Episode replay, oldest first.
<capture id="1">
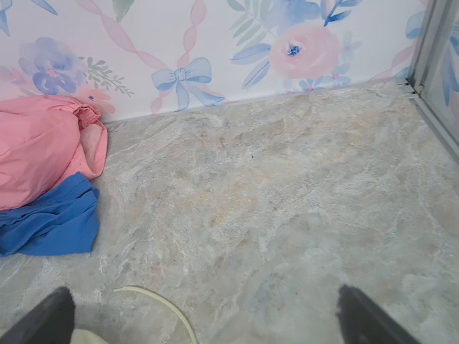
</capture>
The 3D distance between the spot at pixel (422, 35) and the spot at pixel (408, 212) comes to 35.5 centimetres.
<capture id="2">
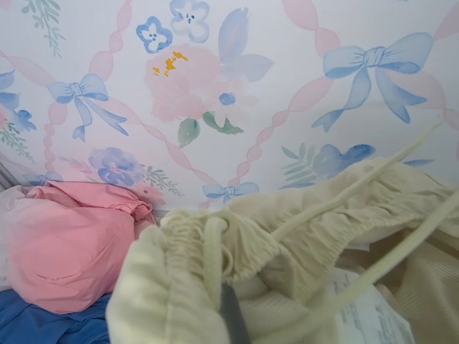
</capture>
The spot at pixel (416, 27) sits 39.4 centimetres from the camera.
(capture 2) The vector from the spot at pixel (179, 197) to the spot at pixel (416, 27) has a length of 59.6 centimetres.
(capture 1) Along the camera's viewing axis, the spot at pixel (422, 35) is 55.9 centimetres out.
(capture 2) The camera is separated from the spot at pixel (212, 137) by 59.8 centimetres.
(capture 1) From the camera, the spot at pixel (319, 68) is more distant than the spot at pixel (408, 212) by 19.0 centimetres.
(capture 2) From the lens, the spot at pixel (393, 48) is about 41.8 centimetres away.
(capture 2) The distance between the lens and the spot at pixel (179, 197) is 76.1 centimetres.
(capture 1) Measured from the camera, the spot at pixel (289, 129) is 56.6 centimetres away.
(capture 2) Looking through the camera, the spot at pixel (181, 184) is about 72.6 centimetres away.
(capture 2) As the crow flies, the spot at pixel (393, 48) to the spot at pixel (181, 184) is 52.2 centimetres.
